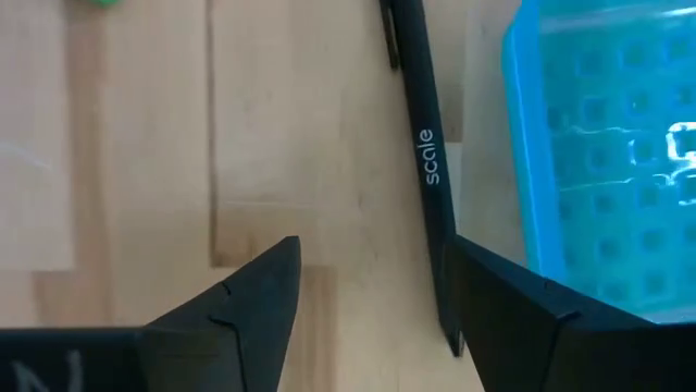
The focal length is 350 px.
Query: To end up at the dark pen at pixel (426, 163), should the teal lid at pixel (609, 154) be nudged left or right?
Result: left
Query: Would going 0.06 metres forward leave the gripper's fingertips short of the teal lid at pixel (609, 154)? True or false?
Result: False
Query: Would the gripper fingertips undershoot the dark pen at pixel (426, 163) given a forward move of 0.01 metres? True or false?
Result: True
